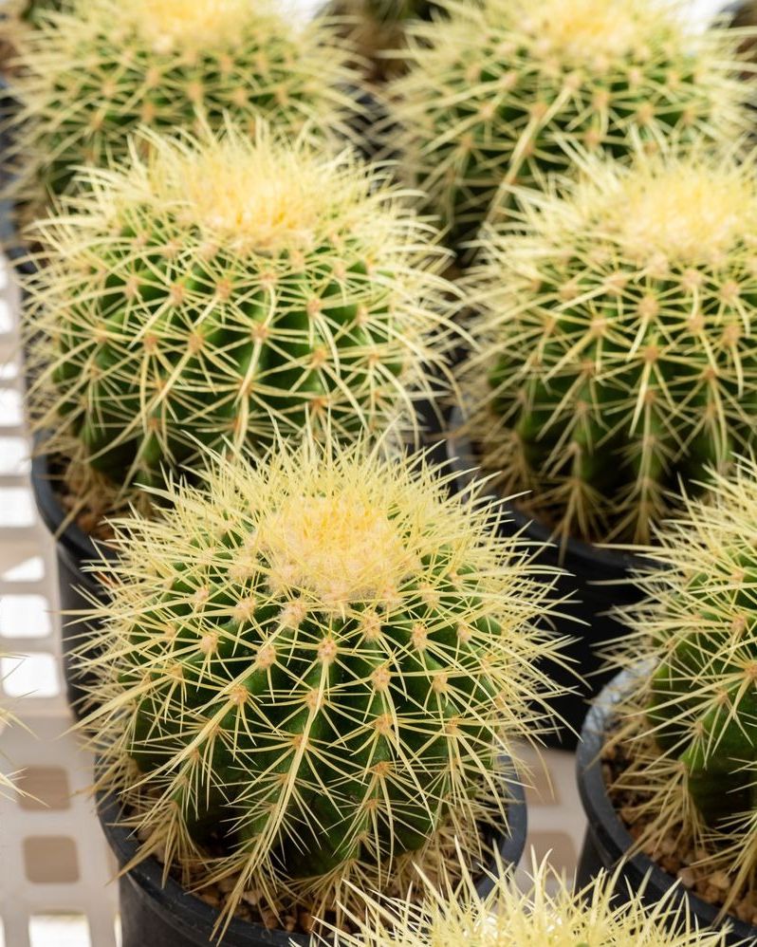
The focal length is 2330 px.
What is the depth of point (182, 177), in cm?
77.3
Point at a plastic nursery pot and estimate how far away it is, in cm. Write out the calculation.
Pixel: (580, 582)
Edges: (457, 408), (605, 681)
Apparent size = sqrt((605 - 457)^2 + (681 - 408)^2) = 311 px
True size ≈ 10.8 cm
Depth = focal length * true size / apparent size = 2330 * 10.8 / 311 = 80.9 cm
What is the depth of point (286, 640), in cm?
63.9
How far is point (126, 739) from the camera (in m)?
0.680
